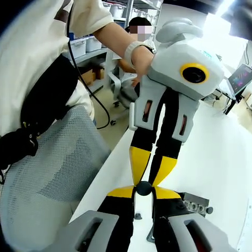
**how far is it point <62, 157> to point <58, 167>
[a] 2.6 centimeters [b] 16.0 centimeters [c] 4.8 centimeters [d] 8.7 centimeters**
a

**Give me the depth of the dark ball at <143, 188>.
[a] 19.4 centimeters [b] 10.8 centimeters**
b

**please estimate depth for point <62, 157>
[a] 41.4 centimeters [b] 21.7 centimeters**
b

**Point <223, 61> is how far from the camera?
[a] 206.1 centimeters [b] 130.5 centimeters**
a

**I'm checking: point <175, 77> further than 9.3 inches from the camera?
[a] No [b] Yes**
a

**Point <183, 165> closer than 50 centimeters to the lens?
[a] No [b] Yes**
b

